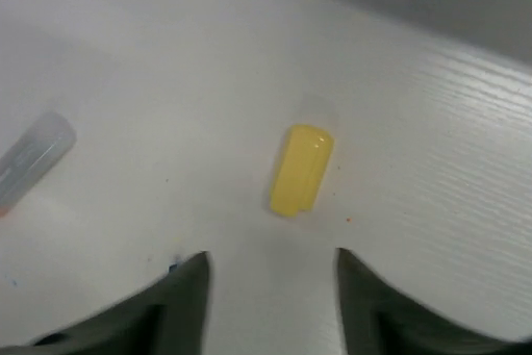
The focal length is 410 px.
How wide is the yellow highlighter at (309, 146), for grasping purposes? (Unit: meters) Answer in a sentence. The real-world width of the yellow highlighter at (309, 146) is close to 0.022 m.
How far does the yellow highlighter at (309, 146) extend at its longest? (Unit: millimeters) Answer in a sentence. Measured end to end, the yellow highlighter at (309, 146) is approximately 45 mm.
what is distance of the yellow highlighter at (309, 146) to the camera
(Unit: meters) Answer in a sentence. From where the picture was taken, the yellow highlighter at (309, 146) is about 0.198 m away.
